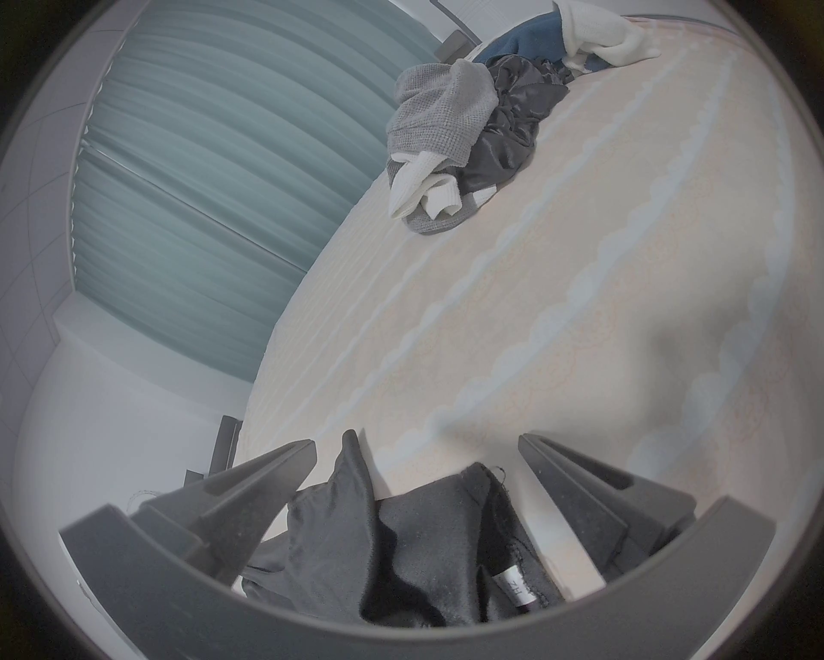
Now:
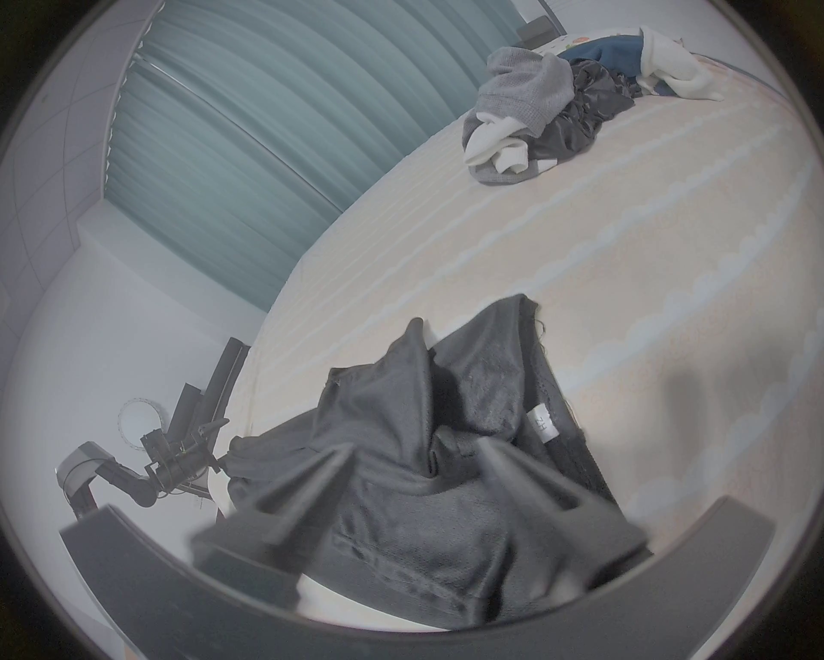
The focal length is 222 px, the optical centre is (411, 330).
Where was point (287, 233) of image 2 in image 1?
[259, 303]
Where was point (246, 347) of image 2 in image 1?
[240, 422]
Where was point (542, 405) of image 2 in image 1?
[515, 567]
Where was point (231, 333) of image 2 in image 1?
[224, 411]
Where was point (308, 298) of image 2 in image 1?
[281, 381]
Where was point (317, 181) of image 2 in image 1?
[277, 247]
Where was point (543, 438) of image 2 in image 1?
[517, 603]
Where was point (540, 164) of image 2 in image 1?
[476, 196]
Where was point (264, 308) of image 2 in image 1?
[252, 380]
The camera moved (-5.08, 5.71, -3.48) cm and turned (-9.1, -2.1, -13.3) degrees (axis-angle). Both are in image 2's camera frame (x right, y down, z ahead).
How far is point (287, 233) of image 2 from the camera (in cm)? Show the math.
Match in image 1: (259, 303)
Lens distortion: too large to triangulate
Depth by eye ~ 158.5 cm
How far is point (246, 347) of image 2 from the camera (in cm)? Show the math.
Match in image 1: (240, 422)
Lens distortion: too large to triangulate
Depth by eye ~ 202.2 cm
